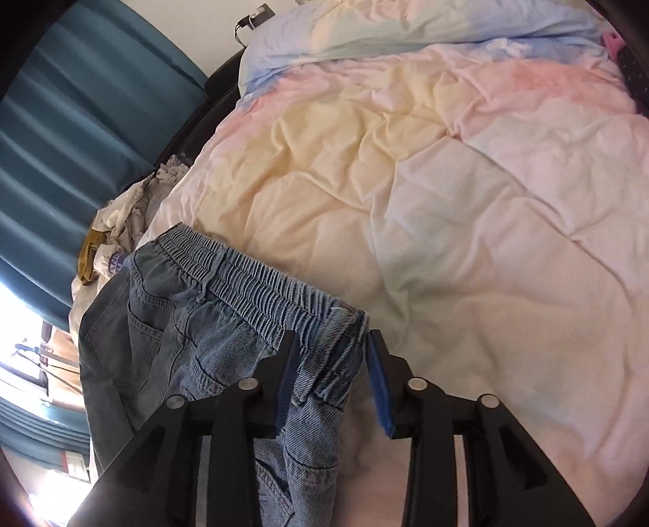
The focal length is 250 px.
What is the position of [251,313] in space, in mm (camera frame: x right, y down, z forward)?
(-61, 31, 185)

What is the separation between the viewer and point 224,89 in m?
1.055

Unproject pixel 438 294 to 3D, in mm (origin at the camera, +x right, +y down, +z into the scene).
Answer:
(70, 14, 150)

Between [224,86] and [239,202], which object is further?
[224,86]

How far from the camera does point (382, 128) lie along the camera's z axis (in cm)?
21.9

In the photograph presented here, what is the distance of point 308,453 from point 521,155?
0.249 metres

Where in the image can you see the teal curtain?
(69, 134)

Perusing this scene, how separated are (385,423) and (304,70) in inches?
23.01

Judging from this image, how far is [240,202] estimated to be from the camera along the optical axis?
0.275 metres

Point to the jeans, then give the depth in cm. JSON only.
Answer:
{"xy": [195, 324], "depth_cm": 21.4}

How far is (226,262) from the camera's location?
0.725 feet

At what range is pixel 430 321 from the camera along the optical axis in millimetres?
147

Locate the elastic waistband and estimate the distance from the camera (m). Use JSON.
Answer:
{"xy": [252, 280], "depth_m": 0.196}

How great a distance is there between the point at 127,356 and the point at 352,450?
0.324 meters

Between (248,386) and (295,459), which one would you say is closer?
(248,386)

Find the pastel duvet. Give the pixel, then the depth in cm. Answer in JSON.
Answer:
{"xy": [467, 195], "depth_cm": 16.0}

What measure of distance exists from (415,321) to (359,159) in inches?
6.37

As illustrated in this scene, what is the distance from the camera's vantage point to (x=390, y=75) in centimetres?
22.5

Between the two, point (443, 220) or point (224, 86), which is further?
point (224, 86)

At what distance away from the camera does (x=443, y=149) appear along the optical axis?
182 millimetres

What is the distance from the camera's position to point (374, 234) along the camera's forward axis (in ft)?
0.626
